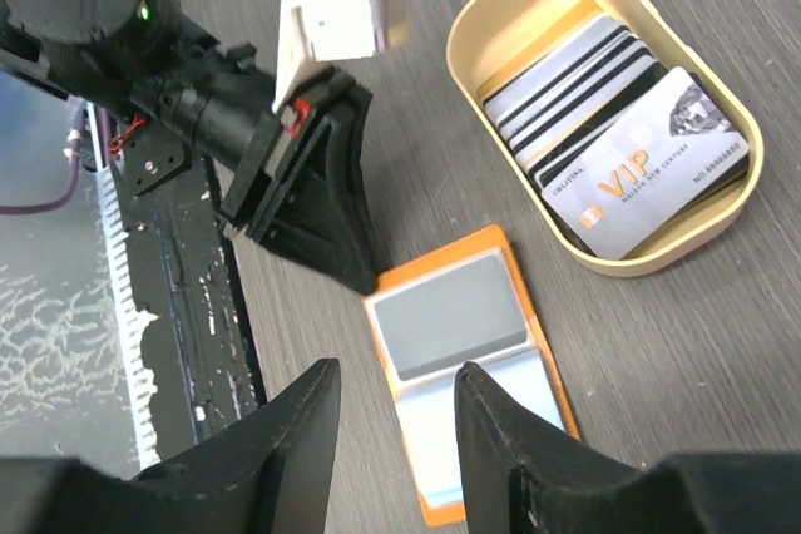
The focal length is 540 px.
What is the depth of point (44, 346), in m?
0.511
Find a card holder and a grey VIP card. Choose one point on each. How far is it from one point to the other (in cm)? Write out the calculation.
Card holder: at (498, 24), depth ≈ 33.1 cm
Grey VIP card: at (671, 147), depth ≈ 26.1 cm
Offset across the image ≈ 12.0 cm
Depth offset = 33.1 − 26.1 = 7.0 cm
Straight-line distance = √(offset across the image² + depth offset²) = √(12.0² + 7.0²) = 13.9 cm
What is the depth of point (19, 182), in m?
0.573
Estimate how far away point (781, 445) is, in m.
0.258
